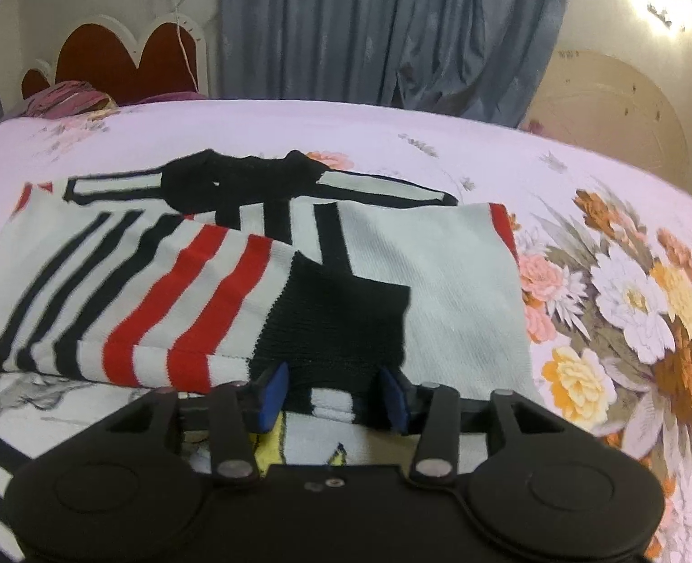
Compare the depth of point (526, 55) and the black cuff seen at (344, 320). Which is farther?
Point (526, 55)
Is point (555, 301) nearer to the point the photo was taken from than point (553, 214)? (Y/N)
Y
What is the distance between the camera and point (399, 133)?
40.8 cm
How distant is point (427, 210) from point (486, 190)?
11.6 cm
